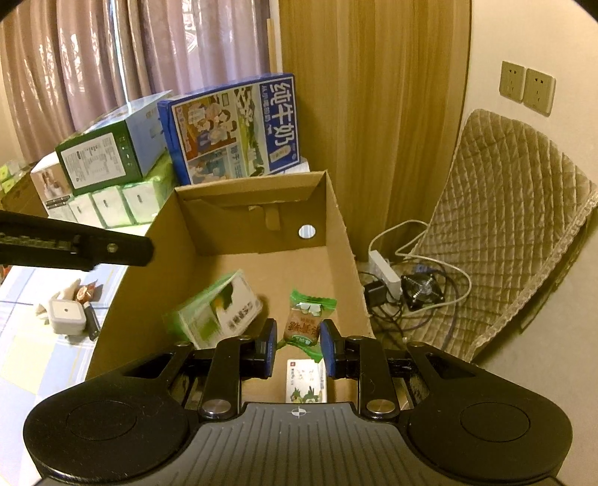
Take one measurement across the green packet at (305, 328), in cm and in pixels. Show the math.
Physical size ≈ 3.0 cm
Opposite edges: (300, 348), (314, 296)
Size in pixels = √((314 − 300)² + (348 − 296)²) = 54 px
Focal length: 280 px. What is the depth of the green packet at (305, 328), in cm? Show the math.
Depth = focal length × physical size ÷ size in pixels = 280 × 3.0 ÷ 54 = 15.6 cm
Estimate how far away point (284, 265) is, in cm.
41.0
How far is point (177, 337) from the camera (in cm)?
27.2
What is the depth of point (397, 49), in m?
0.507
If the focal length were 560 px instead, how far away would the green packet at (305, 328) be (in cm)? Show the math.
Depth = focal length × physical size ÷ size in pixels = 560 × 3.0 ÷ 54 = 31.1 cm
